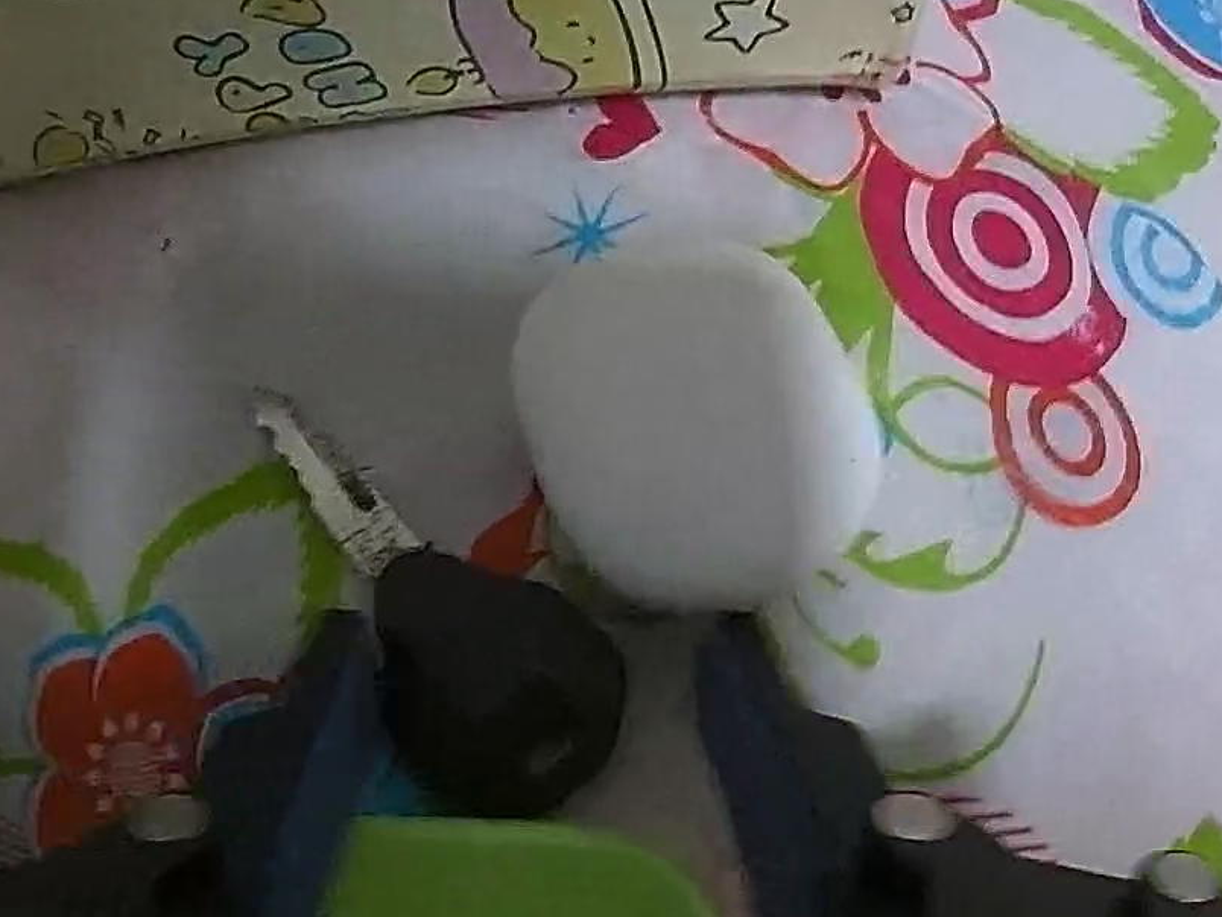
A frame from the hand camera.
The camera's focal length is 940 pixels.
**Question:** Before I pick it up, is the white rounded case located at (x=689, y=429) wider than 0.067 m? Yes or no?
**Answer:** no

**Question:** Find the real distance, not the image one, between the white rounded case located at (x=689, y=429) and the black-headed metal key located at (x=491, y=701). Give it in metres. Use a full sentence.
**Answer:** From the white rounded case located at (x=689, y=429) to the black-headed metal key located at (x=491, y=701) it is 0.04 m.

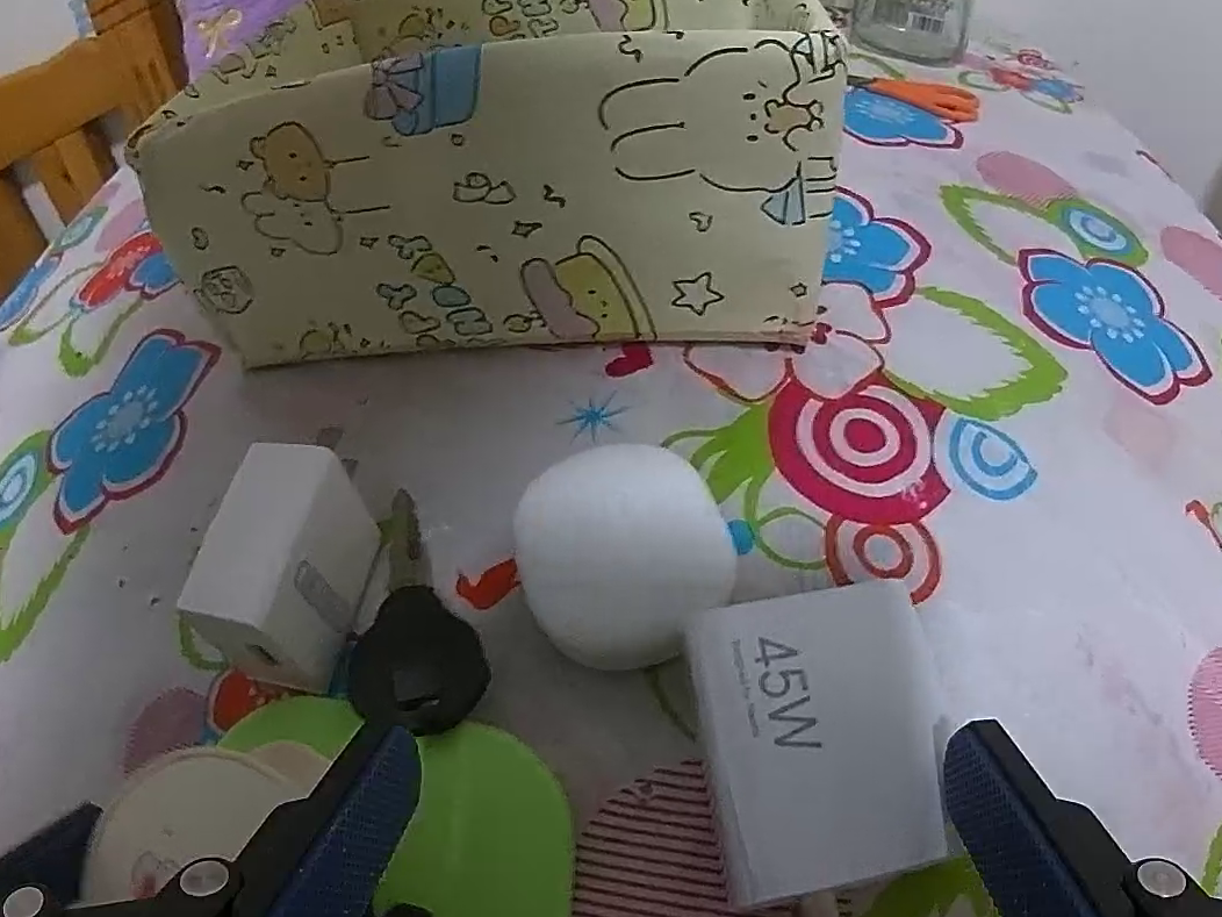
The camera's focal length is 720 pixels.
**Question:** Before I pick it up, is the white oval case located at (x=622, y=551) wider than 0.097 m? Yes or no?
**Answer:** no

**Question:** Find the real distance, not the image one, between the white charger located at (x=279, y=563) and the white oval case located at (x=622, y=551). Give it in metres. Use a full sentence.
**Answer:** From the white charger located at (x=279, y=563) to the white oval case located at (x=622, y=551) it is 0.07 m.

